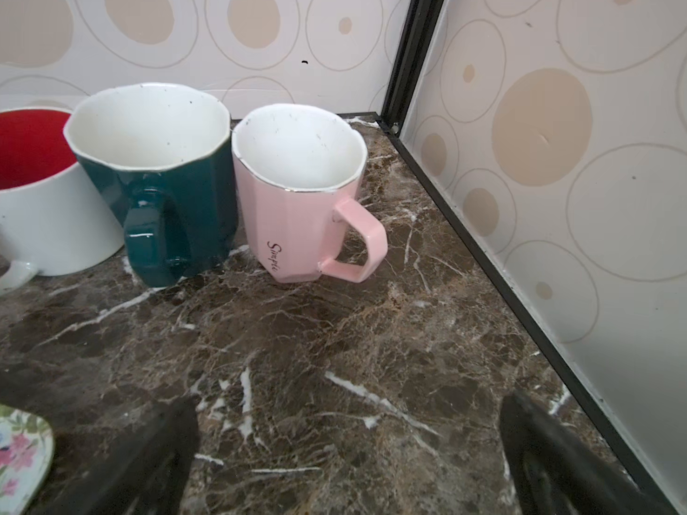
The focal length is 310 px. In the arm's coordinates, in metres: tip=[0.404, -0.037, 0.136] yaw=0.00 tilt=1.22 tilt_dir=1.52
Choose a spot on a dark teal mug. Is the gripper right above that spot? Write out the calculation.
Dark teal mug: pixel (175, 183)
Going straight down, the gripper lands at: (314, 475)
Offset right in the image ≈ -0.091 m
Offset up in the image ≈ 0.107 m
Image right, in the arm's axes = (cos(yaw), sin(yaw)) = (cos(0.00), sin(0.00)) = (1.000, 0.000)
Image up, in the arm's axes = (-sin(yaw), cos(yaw)) = (0.000, 1.000)
Move = offset right * image right + offset up * image up = -0.091 * (1.000, 0.000) + 0.107 * (0.000, 1.000) = (-0.091, 0.107) m
Target = tip + move = (0.404, -0.037) + (-0.091, 0.107) = (0.313, 0.070) m
Length of the move = sqrt((-0.091)^2 + 0.107^2) = 0.140 m
Lined up (within 0.02 m)? 0.140 >= 0.02, so no
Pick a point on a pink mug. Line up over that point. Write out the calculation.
Pink mug: pixel (292, 207)
Going straight down, the gripper lands at: (314, 475)
Offset right in the image ≈ -0.028 m
Offset up in the image ≈ 0.103 m
Image right, in the arm's axes = (cos(yaw), sin(yaw)) = (cos(0.00), sin(0.00)) = (1.000, 0.000)
Image up, in the arm's axes = (-sin(yaw), cos(yaw)) = (0.000, 1.000)
Move = offset right * image right + offset up * image up = -0.028 * (1.000, 0.000) + 0.103 * (0.000, 1.000) = (-0.028, 0.103) m
Target = tip + move = (0.404, -0.037) + (-0.028, 0.103) = (0.376, 0.066) m
Length of the move = sqrt((-0.028)^2 + 0.103^2) = 0.107 m
Lined up before the move (within 0.02 m)? 0.107 >= 0.02, so no
